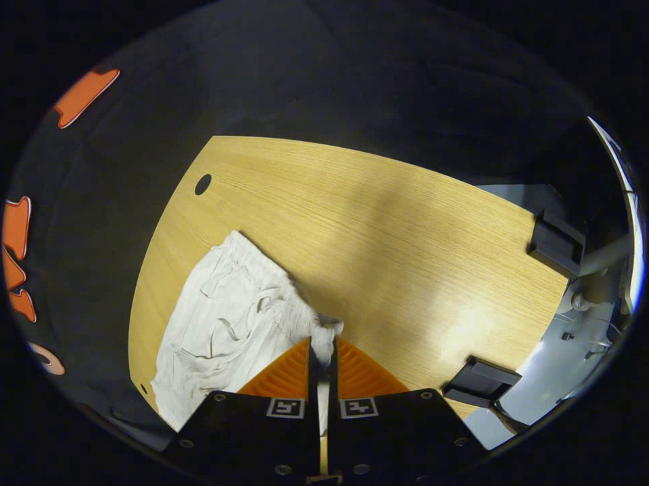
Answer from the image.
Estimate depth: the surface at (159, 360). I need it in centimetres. 32.4cm
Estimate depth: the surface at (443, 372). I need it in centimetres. 16.8cm
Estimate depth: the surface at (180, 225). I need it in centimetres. 39.2cm
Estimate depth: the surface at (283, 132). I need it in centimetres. 55.7cm
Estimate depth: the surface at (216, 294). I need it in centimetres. 29.0cm
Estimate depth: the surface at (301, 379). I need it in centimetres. 8.2cm
